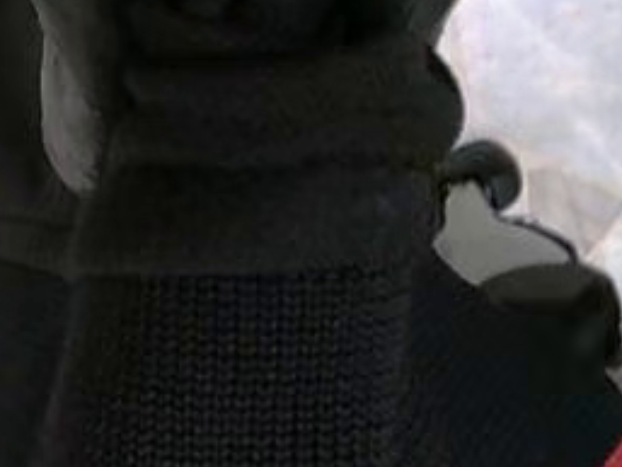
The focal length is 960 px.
* **depth to the spot at pixel (163, 383):** 6.8 cm
* **the spot at pixel (482, 107) → the spot at pixel (165, 13) length:** 77.9 cm
* **dist the spot at pixel (347, 146) to the spot at pixel (615, 393):** 11.2 cm
* **the spot at pixel (315, 361)/the spot at pixel (482, 107) farther from lens:** The spot at pixel (482, 107)
* **distance from camera to the spot at pixel (615, 393):** 16.5 cm
* **camera-to-spot at pixel (347, 146) distance:** 6.7 cm
* **Euclidean the spot at pixel (189, 119)–the spot at pixel (315, 361):** 1.9 cm
